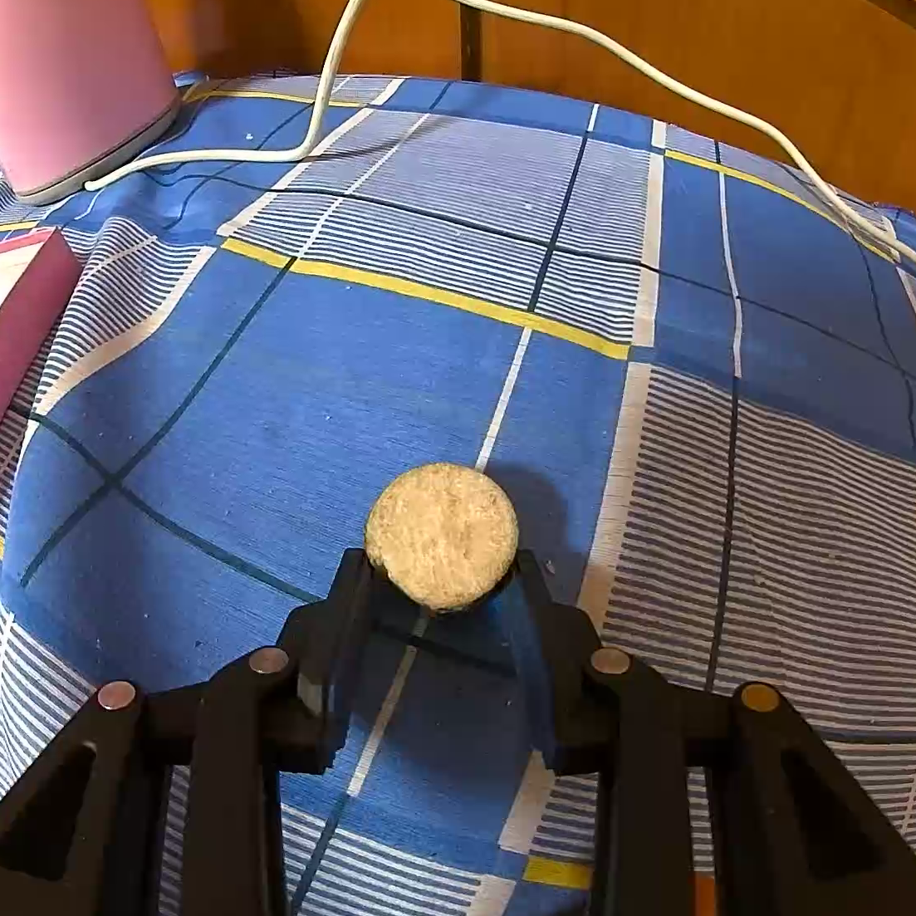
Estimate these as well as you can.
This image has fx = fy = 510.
- width of the beige round slice at (441, 528) in scene: 3.2 cm
